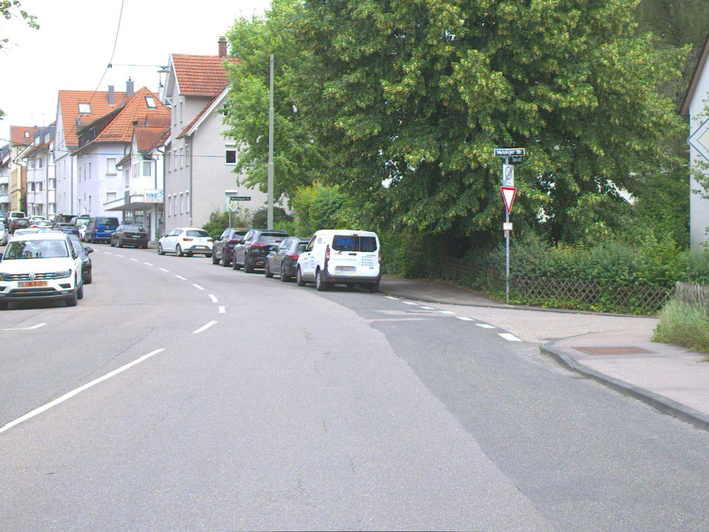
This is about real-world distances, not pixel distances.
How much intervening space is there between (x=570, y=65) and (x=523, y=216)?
15.8 feet

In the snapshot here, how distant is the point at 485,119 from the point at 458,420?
2933 centimetres

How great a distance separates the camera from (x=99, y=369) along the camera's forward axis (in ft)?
61.3

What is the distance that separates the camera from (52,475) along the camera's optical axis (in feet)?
32.4

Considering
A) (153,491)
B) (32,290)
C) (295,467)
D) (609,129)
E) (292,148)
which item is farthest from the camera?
(292,148)

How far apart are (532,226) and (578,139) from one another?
481cm

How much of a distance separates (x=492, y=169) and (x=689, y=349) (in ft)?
77.2

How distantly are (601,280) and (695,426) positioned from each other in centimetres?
2717

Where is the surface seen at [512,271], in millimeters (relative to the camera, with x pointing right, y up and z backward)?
(4401, -135, -42374)

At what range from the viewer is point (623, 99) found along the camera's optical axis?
1777 inches

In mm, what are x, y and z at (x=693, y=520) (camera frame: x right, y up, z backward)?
(1852, -1380, -8302)

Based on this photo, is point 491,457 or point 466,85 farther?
point 466,85

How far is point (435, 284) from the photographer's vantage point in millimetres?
47554

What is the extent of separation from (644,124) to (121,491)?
125ft

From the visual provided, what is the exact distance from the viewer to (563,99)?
42.2 m

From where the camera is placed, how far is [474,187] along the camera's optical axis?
143 ft

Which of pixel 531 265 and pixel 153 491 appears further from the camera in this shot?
pixel 531 265

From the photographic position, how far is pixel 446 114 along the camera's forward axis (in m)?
42.8

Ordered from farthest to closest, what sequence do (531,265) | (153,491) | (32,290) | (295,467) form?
(531,265) > (32,290) > (295,467) > (153,491)

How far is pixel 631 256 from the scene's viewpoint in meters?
39.8

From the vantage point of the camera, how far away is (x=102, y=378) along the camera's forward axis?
17.3 m

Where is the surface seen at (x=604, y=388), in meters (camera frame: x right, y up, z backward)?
(2.73, -1.33, -16.57)

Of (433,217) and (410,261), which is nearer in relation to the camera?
(433,217)
